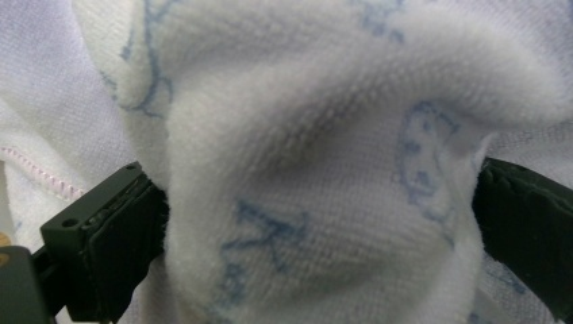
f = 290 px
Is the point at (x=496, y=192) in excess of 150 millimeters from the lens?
No
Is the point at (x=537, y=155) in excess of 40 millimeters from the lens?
Yes
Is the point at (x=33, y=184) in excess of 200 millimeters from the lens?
No
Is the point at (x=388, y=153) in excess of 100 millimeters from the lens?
No
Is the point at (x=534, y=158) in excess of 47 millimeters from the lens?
Yes
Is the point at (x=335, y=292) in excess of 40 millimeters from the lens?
Yes
